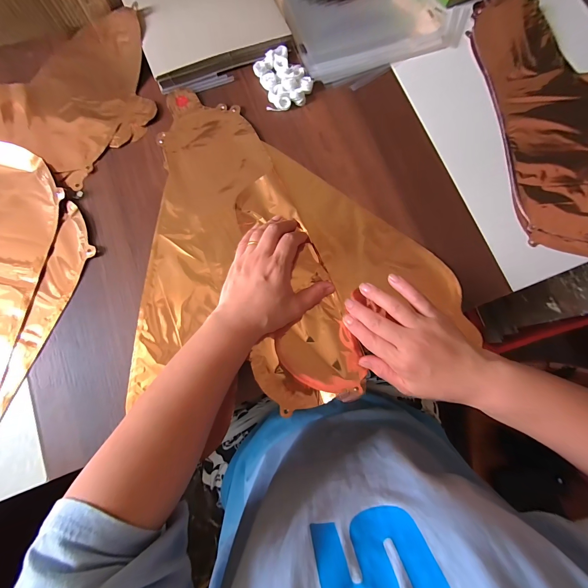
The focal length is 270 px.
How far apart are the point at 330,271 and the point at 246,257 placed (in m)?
0.103

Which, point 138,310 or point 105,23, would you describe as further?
point 105,23

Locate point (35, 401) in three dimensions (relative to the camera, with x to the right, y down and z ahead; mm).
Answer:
(-282, 117, 294)

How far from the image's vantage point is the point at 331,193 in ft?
1.158

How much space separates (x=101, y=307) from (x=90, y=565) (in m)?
0.235

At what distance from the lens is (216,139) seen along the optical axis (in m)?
0.361

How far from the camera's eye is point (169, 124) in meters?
0.364

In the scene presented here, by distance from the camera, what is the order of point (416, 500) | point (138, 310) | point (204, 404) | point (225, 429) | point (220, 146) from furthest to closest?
point (220, 146), point (138, 310), point (225, 429), point (204, 404), point (416, 500)

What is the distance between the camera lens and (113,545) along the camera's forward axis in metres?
0.180

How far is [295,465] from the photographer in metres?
0.320

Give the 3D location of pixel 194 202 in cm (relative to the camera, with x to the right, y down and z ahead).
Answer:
(-12.7, -11.7, 34.6)

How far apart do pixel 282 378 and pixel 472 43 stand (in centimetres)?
54.8

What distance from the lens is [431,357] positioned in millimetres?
256

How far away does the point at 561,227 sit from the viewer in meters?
0.360

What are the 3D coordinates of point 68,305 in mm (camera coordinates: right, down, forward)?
(-263, 13, 315)

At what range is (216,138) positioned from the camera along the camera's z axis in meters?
0.361

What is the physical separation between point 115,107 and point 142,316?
0.970ft

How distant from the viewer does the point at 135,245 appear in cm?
33.4

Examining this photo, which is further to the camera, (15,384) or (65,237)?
(65,237)

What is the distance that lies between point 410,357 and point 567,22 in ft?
1.971

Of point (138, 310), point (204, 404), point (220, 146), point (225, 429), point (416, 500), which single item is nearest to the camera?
point (416, 500)

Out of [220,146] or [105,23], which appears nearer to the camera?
[220,146]

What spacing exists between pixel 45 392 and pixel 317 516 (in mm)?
310
